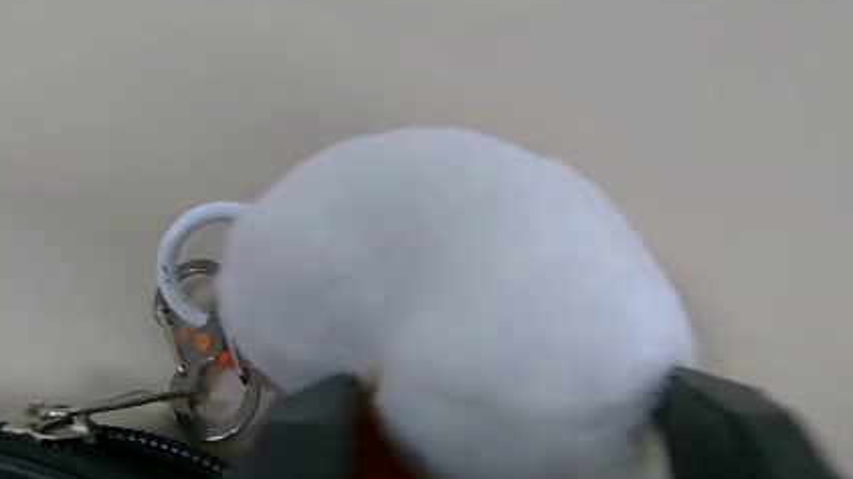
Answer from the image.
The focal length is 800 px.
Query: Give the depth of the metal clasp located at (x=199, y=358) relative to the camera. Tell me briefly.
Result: It's roughly 12.5 centimetres from the lens.
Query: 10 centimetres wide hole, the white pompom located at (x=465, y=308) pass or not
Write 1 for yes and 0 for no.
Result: 1
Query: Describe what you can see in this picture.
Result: A soft, rounded white object fills the middle of the view, with dark gripper fingers at the bottom edge. To its left are a white ring and a metal clip attached to a zipper pull on a dark item. The background is a plain, pale surface and the picture is a little blurry.
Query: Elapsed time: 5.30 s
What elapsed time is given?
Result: The elapsed time given is 5.30 s.
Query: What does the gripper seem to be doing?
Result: Grasping a soft white object
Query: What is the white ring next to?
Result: The white ring is next to the left side of the soft, rounded white object.
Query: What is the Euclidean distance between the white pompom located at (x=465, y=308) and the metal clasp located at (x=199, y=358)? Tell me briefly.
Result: About 5.1 centimetres, straight-line.
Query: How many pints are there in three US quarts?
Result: There are 6 US pints in three US quarts.
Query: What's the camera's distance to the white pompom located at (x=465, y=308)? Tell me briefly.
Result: It's 9.5 centimetres away.
